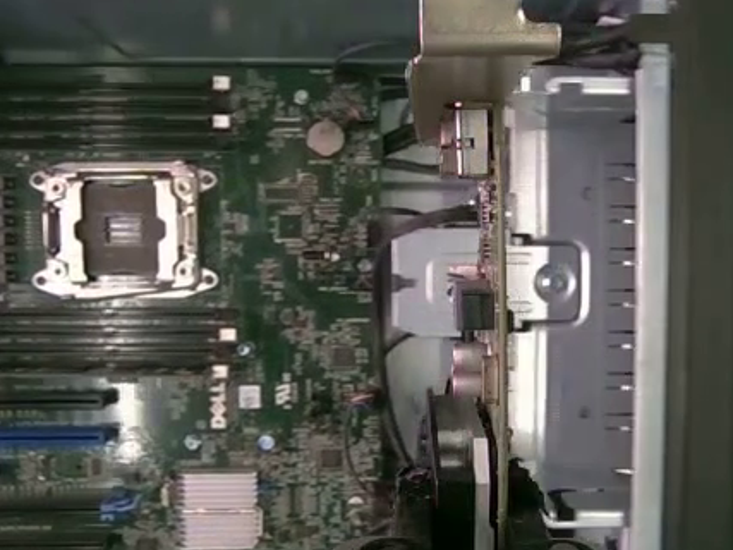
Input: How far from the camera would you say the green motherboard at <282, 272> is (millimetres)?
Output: about 389 mm
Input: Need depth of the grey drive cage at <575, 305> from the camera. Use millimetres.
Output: about 298 mm
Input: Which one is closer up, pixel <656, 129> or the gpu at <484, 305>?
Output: the gpu at <484, 305>
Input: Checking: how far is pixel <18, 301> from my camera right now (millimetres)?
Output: about 398 mm
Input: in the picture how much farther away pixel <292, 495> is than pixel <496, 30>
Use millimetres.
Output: about 270 mm
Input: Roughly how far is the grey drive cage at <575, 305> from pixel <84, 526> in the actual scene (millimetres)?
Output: about 304 mm
